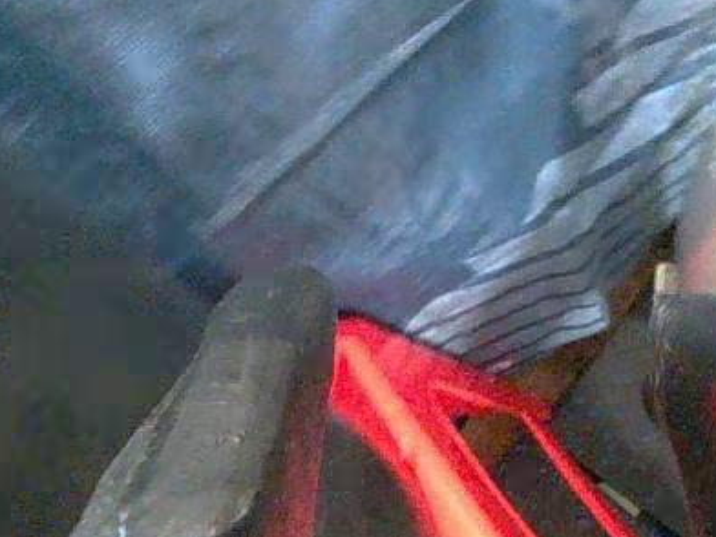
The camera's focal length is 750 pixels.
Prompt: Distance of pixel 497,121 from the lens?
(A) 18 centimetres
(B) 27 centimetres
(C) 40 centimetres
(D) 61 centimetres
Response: C

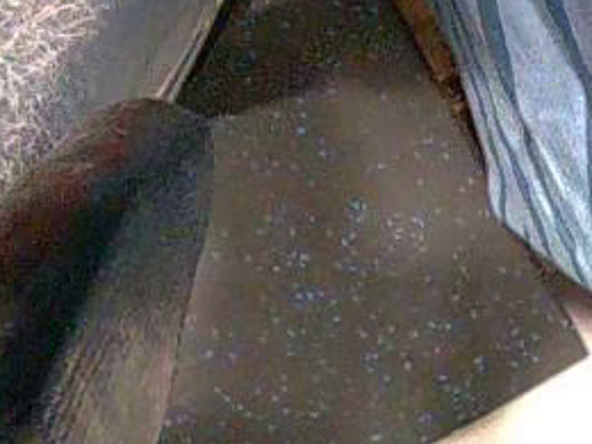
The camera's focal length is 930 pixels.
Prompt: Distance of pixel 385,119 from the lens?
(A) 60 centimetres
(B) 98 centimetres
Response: A

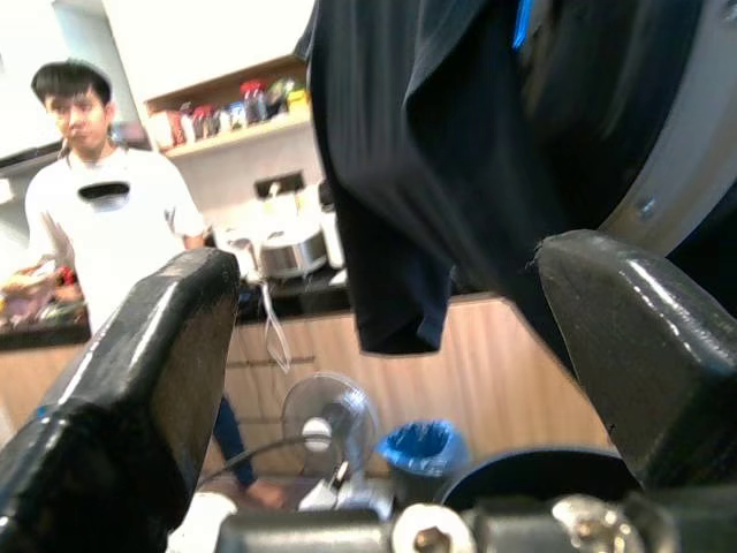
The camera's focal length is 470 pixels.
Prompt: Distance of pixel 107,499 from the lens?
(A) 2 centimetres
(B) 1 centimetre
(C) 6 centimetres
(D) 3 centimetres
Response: C

